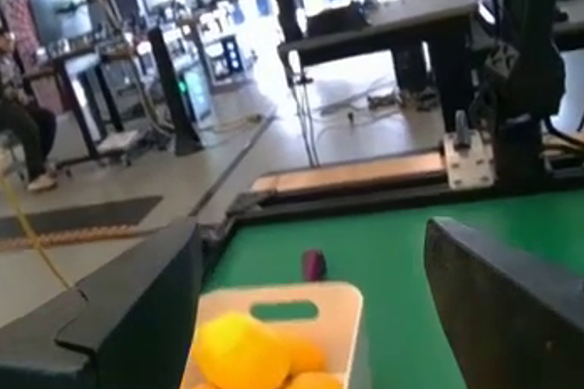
Prompt: How far across, left or right, is the yellow lemon located at (240, 356) from the jaws (inches)?
Response: Looks like 1.2 inches left.

Prompt: I want to point straight at the yellow lemon located at (240, 356). In my camera view, up or down?
Response: In the picture, down.

Prompt: By how much should the gripper move forward to bring its tips level with the yellow lemon located at (240, 356) (inches)?
Response: 7.4 inches forward.

